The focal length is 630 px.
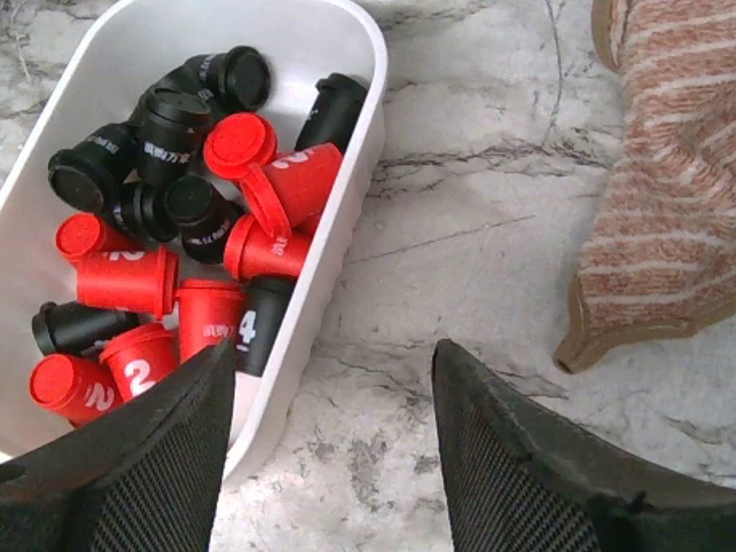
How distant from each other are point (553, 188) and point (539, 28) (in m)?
0.097

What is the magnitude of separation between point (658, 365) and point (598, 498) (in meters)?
0.237

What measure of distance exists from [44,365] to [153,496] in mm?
230

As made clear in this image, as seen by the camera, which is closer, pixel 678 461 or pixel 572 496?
pixel 572 496

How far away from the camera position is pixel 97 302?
287 mm

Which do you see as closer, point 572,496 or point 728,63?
point 572,496

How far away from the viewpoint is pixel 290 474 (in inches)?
11.27

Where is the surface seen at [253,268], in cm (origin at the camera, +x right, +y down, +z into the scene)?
(-5.4, -0.3, 29.3)

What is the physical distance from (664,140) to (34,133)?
11.28 inches

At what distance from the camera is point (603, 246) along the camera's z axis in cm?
26.9

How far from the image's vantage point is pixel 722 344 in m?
0.273

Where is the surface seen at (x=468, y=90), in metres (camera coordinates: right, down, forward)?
(0.053, -0.099, 0.339)

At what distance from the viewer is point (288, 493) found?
284mm

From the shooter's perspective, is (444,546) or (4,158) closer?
(444,546)

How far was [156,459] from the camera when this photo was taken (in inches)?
3.32

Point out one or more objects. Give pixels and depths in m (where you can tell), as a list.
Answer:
- basket (10, 267): 0.296 m
- capsules (179, 249)

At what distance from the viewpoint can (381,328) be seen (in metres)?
0.303

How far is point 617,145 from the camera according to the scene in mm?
314
